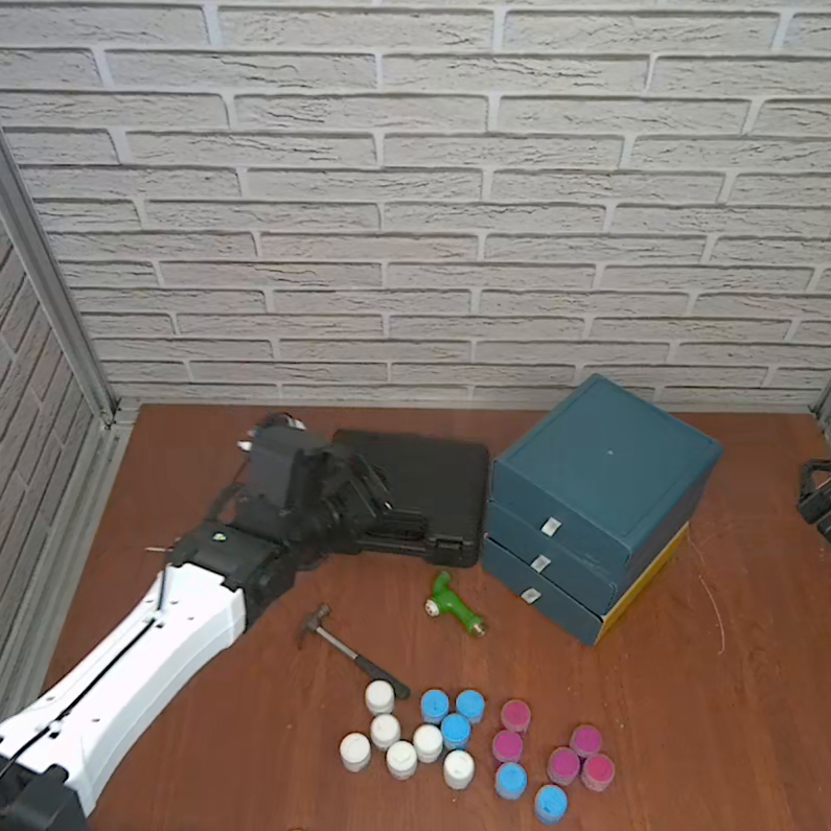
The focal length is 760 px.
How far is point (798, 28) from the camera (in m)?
0.829
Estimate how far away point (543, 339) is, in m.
1.177
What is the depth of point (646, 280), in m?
1.087
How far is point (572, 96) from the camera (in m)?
0.890
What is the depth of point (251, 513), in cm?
62.6
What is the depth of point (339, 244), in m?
1.035
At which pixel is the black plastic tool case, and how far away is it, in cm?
(377, 491), 74.9 cm
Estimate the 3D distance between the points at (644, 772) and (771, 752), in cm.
15.7
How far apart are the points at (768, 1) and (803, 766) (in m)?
0.848
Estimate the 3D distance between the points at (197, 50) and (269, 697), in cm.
75.3
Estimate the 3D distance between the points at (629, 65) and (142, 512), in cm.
86.4
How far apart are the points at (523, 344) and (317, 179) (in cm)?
40.0
